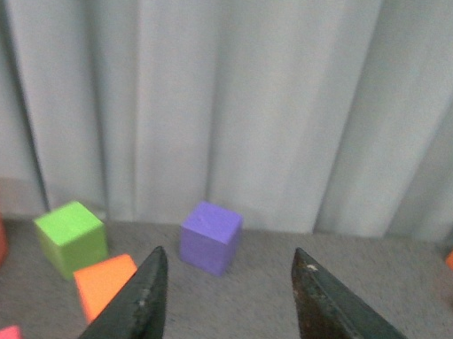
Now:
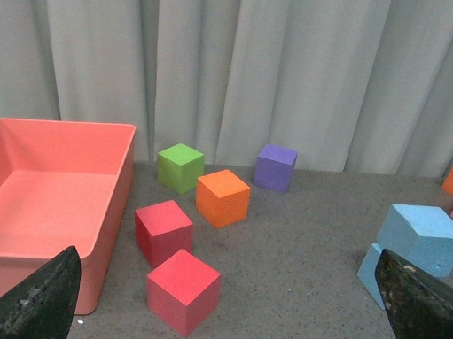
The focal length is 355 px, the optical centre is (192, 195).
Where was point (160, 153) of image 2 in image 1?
[39, 220]
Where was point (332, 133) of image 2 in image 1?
[296, 186]
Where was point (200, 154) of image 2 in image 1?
[98, 221]
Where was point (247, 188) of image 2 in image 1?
hidden
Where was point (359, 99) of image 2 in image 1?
[333, 142]
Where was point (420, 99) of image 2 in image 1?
[421, 145]
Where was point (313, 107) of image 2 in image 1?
[267, 151]
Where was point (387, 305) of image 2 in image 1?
on the gripper
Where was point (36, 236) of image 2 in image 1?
out of view
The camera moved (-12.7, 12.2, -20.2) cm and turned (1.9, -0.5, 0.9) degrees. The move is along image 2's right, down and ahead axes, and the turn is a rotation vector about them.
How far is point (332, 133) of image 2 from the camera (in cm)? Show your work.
Match in image 1: (296, 186)
Lens distortion: small
With the camera's turn undone = (296, 186) rotated by (-1.9, 0.5, -0.9) degrees = (299, 196)
Disparity in y = 196 - 133 = 63 px
Pixels from centre = 196 - 195 = 1 px
Depth = (focal length × move down - pixels from centre × move ahead) / disparity = (355 × 12.2 - 1 × (-20.2)) / 63 = (4331 - (-20.2)) / 63 = 4351.2 / 63 = 69.1 cm
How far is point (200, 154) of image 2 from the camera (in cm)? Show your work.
Match in image 1: (98, 221)
Lens distortion: small
With the camera's turn undone = (98, 221) rotated by (-1.9, 0.5, -0.9) degrees = (102, 234)
Disparity in x = 102 - 200 = -98 px
Pixels from centre = 102 - 192 = -90 px
Depth = (focal length × move right - pixels from centre × move ahead) / disparity = (355 × (-12.7) - (-90) × (-20.2)) / (-98) = (-4508.5 - 1818) / (-98) = -6326.5 / (-98) = 64.6 cm
